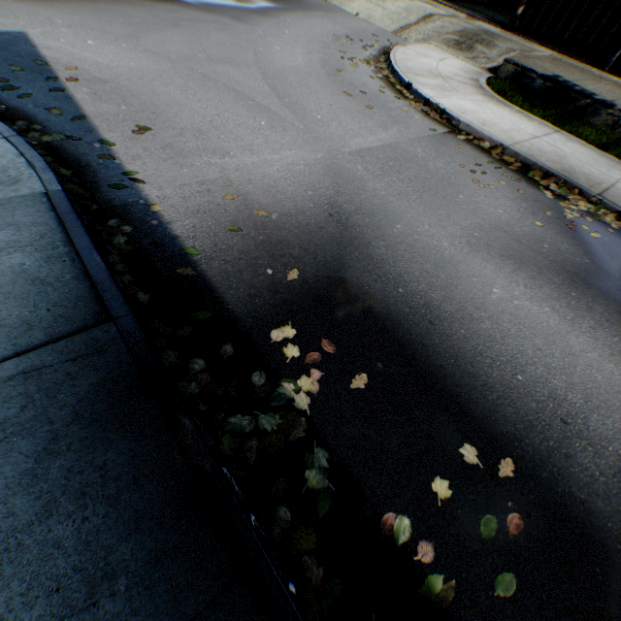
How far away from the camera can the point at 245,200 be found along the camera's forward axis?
3.89 m

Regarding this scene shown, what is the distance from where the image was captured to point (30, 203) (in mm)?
2889

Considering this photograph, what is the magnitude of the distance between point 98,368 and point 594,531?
375cm

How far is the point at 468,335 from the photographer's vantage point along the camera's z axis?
324cm

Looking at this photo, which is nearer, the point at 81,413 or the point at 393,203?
the point at 81,413

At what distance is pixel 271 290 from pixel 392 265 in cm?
153

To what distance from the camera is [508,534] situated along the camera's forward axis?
216 centimetres

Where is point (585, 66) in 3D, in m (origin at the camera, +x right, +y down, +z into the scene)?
(11.02, -9.78, 12.44)

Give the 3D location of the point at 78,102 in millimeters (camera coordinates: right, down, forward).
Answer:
(-3380, -3027, 4516)

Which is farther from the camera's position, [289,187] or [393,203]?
[393,203]

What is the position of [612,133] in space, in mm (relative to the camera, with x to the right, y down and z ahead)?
(8358, -4897, 8586)

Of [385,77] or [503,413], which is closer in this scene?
[503,413]

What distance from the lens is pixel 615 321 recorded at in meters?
3.88

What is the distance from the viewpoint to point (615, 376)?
3.30 meters

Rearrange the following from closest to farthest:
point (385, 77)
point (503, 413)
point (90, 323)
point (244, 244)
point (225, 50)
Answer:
point (90, 323), point (503, 413), point (244, 244), point (225, 50), point (385, 77)

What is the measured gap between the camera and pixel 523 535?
219 cm

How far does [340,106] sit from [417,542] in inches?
287

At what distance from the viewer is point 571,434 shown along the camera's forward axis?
109 inches

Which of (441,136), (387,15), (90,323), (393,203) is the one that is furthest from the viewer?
(387,15)

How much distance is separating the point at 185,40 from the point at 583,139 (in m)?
10.2

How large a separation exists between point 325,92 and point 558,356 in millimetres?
6708

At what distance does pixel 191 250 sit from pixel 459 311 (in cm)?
294

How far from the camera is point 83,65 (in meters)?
5.27
